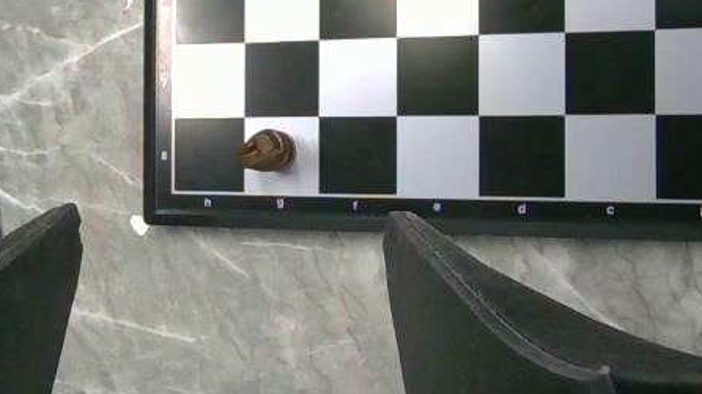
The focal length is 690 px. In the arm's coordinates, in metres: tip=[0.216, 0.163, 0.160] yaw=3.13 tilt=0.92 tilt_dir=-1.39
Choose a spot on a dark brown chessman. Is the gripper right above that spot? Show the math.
Dark brown chessman: at (268, 152)
Going straight down, the gripper lands at: (322, 195)
Error right in the picture ~ -0.015 m
Error up in the picture ~ 0.018 m
Picture right, in the arm's axes = (cos(yaw), sin(yaw)) = (cos(3.13), sin(3.13)) = (-1.000, 0.012)
Picture up, in the arm's axes = (-sin(yaw), cos(yaw)) = (-0.012, -1.000)
Move = error right * picture right + error up * picture up = -0.015 * (-1.000, 0.012) + 0.018 * (-0.012, -1.000) = (0.015, -0.018) m
Goal = tip + move = (0.216, 0.163) + (0.015, -0.018) = (0.231, 0.145) m
Distance to move = sqrt(0.015**2 + (-0.018)**2) = 0.023 m
Lined up (within 0.02 m)? 0.023 >= 0.02, so no
